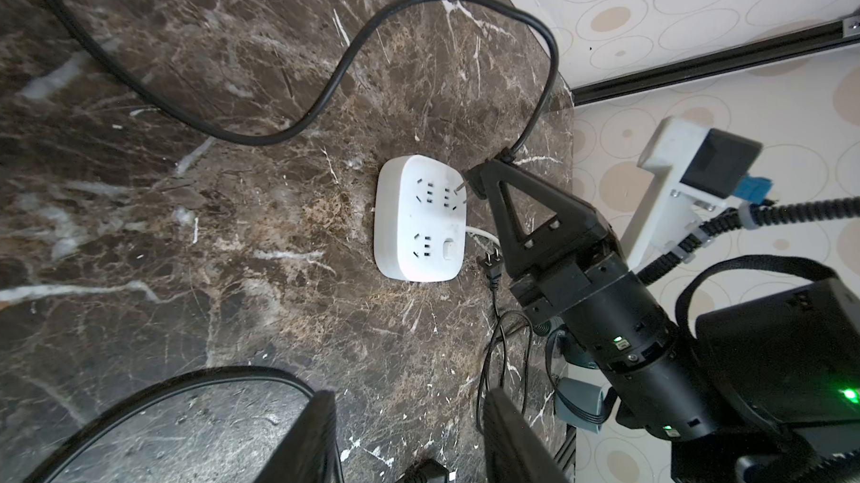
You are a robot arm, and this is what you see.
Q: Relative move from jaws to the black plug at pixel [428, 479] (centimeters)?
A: right 2.0; down 23.5; forward 9.9
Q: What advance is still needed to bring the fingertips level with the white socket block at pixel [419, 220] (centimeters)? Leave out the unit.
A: 16.9
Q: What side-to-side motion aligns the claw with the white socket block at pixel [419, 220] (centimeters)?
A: right 1.0
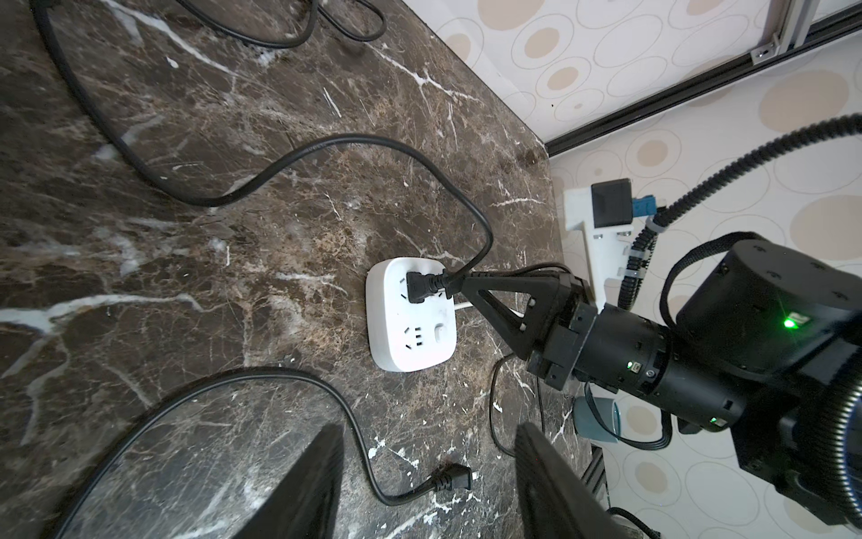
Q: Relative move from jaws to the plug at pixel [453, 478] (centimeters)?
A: right 2.6; down 22.4; forward 12.0
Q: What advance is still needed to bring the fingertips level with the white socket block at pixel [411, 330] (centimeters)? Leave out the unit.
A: 15.7
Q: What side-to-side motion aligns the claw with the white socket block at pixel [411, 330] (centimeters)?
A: left 1.4
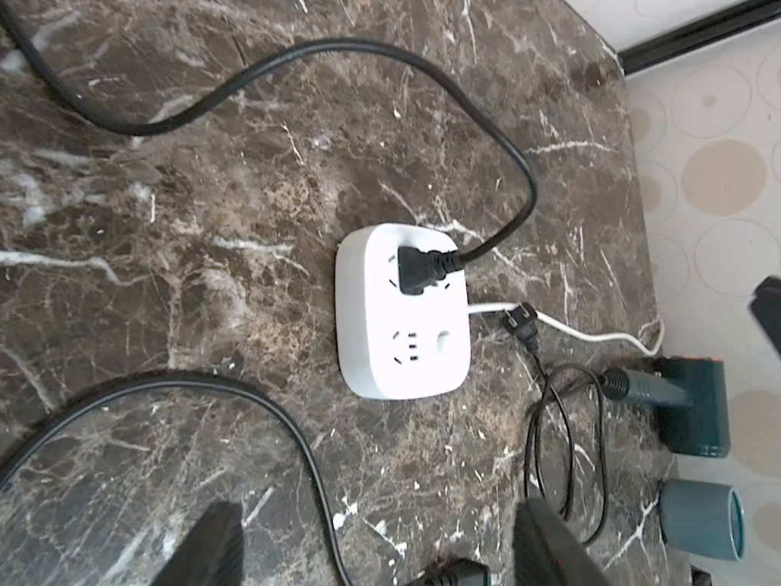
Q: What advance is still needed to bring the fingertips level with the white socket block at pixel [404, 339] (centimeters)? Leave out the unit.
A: 17.9
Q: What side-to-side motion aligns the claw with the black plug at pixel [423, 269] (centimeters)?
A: right 2.9
